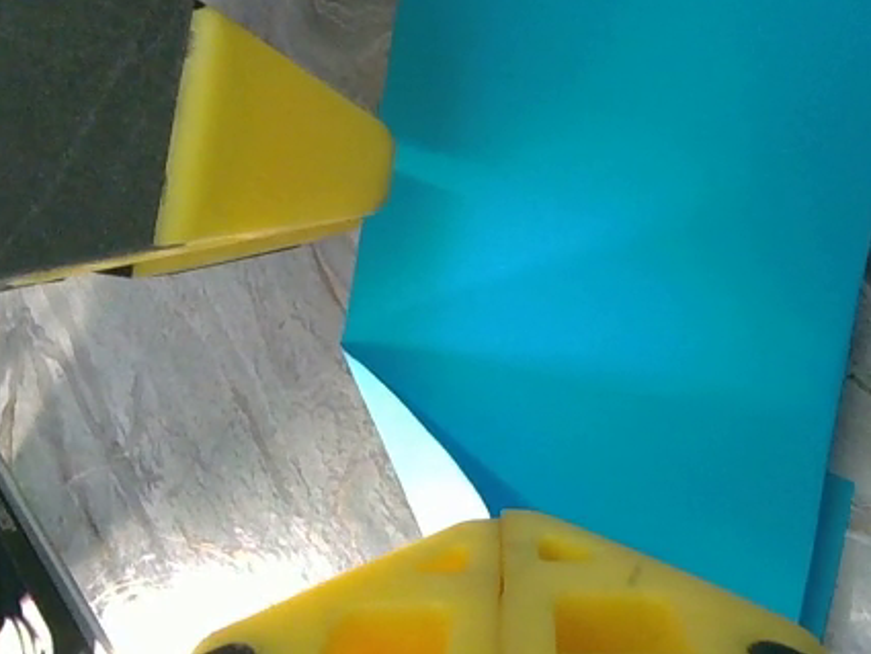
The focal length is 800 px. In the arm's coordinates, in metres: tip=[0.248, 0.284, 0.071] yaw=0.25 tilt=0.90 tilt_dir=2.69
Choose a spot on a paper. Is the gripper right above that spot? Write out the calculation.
Paper: at (650, 27)
Where the gripper would land: (716, 486)
Error right in the image ≈ -0.007 m
Error up in the image ≈ 0.078 m
Image right, in the arm's axes = (cos(yaw), sin(yaw)) = (cos(0.25), sin(0.25)) = (0.969, 0.247)
Image up, in the arm's axes = (-sin(yaw), cos(yaw)) = (-0.247, 0.969)
Move = error right × image right + error up × image up = -0.007 × (0.969, 0.247) + 0.078 × (-0.247, 0.969) = (-0.026, 0.074) m
New position = tip + move = (0.248, 0.284) + (-0.026, 0.074) = (0.222, 0.358) m
Length of the move = √((-0.026)² + 0.074²) = 0.078 m
Lined up (within 0.02 m)? 0.078 ≥ 0.02, so no
